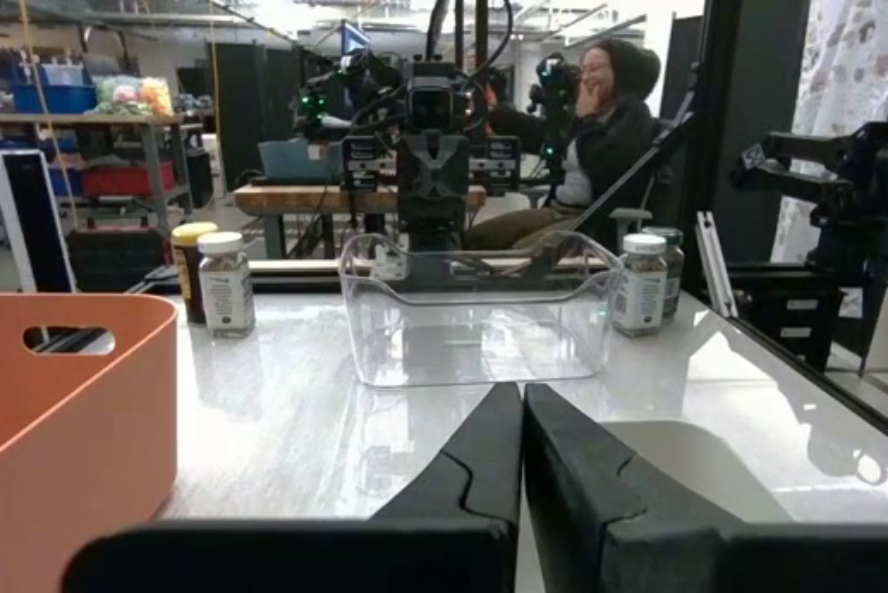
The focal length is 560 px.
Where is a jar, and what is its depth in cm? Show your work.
Position in the image: (224, 267)
Endpoints: (218, 232), (234, 335)
Apparent size = √((234 - 218)² + (335 - 232)²) = 104 px
Actual size ≈ 11.1 cm
Distance from the camera = focal length × actual size / apparent size = 560 × 11.1 / 104 = 59.8 cm
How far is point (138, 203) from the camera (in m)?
4.11
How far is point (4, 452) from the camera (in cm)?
21.9
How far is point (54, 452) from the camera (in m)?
0.25
